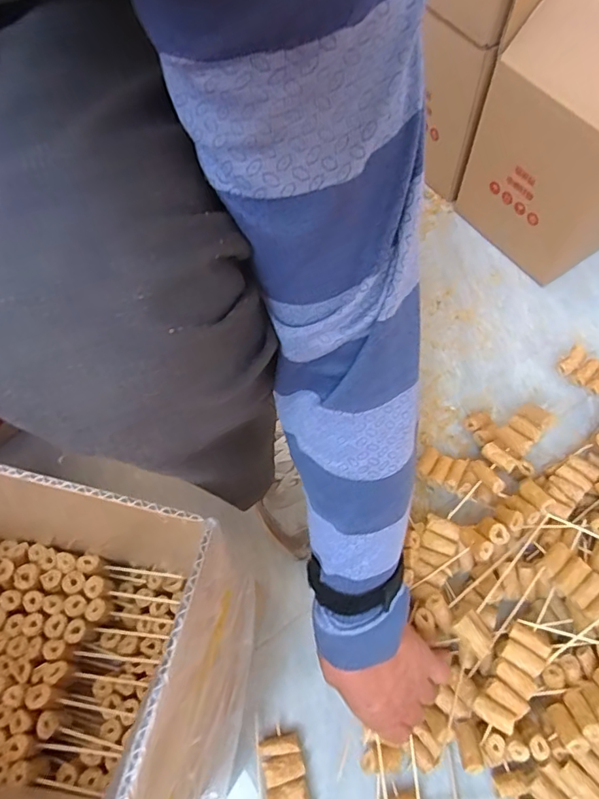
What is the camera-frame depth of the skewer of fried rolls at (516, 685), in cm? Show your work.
Edges: (537, 633), (490, 727)
Physical span across the line of sight ≈ 9.6 cm
Span in pixels = √((537 - 490)² + (727 - 633)²) = 105 px
Focal length ≈ 500 px
Depth = focal length × physical span / span in pixels = 500 × 9.6 / 105 = 45.7 cm
